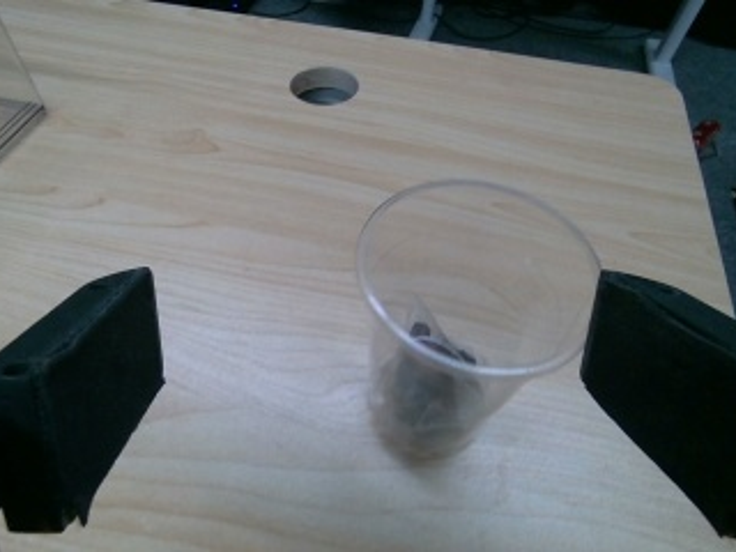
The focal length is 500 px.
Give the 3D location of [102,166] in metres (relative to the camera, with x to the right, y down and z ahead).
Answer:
(-0.165, -0.068, 0.298)

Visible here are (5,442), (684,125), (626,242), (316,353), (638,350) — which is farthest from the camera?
(684,125)

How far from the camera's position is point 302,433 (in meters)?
0.208

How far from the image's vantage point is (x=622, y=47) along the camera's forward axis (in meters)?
1.781

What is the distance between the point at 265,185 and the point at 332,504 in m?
0.184

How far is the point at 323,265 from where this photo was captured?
262 mm

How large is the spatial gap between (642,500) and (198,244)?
0.767ft

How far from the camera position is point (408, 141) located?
33.1 centimetres

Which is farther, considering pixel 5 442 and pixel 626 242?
pixel 626 242

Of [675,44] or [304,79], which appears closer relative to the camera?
[304,79]

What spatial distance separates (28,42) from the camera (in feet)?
1.248

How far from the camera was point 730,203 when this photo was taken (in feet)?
4.358

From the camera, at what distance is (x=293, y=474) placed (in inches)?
7.76

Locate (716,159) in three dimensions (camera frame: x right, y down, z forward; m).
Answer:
(0.947, -0.317, 1.438)

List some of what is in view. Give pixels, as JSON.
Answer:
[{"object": "small cup", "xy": [472, 316]}]

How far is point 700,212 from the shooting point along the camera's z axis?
31.0cm

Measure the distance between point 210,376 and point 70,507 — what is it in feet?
0.520

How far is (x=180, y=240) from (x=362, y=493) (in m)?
0.161
